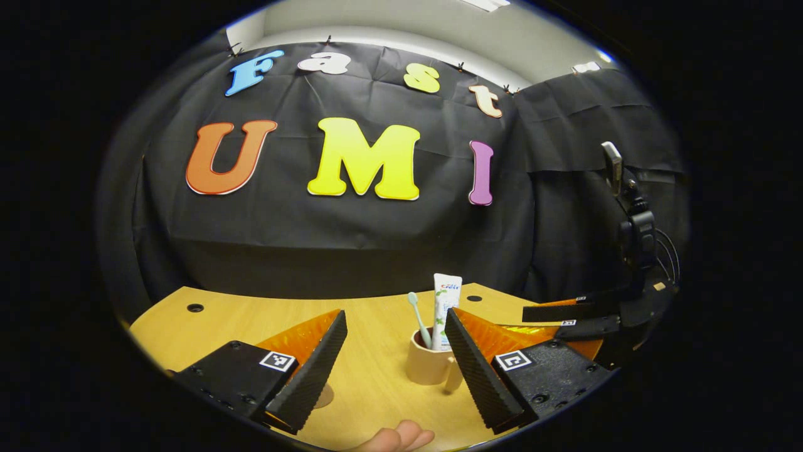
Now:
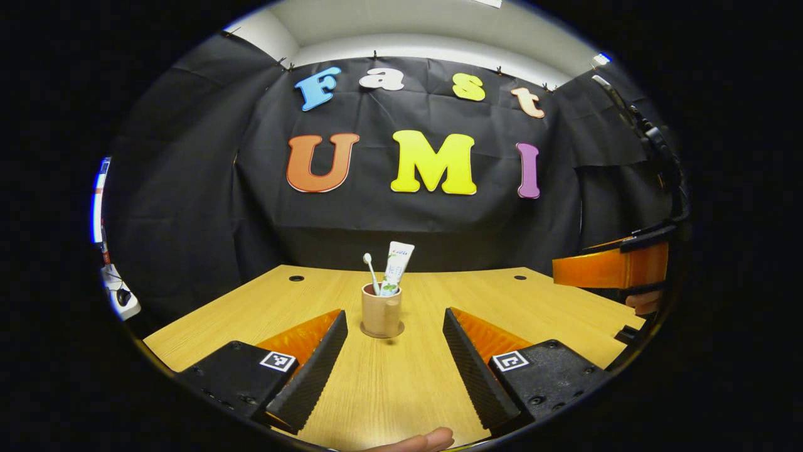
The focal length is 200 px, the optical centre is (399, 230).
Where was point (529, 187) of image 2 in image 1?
[481, 192]
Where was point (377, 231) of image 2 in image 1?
[287, 248]
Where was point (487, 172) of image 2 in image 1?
[433, 173]
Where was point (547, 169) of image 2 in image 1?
[501, 172]
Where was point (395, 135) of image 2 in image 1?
[321, 123]
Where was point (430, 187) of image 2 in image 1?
[360, 189]
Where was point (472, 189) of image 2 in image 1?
[413, 194]
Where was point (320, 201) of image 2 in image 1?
[220, 207]
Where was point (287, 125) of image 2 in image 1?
[204, 113]
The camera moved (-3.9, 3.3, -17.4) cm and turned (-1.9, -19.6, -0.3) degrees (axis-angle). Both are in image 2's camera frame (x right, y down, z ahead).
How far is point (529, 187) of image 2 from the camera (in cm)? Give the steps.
Same point in image 1: (481, 192)
Lens distortion: too large to triangulate
Depth ~ 74.0 cm
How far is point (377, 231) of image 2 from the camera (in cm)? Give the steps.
Same point in image 1: (287, 248)
Lens distortion: too large to triangulate
Depth ~ 71.2 cm
